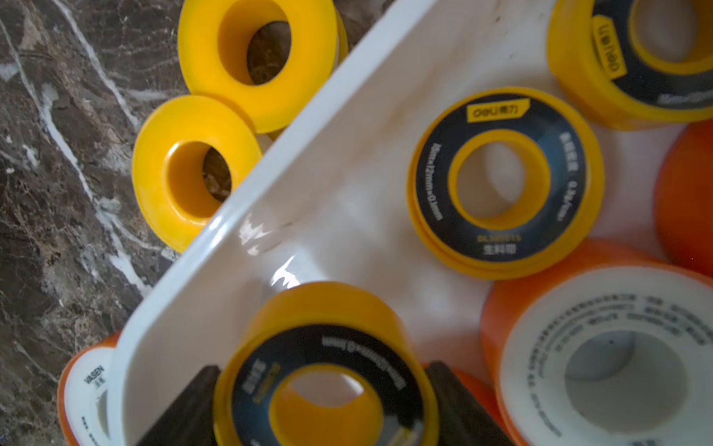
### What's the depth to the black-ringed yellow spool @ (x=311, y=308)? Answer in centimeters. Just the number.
8.1

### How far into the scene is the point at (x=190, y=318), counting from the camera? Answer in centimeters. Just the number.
9.7

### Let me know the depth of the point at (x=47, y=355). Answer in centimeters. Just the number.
17.8

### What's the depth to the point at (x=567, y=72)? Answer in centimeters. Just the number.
10.5

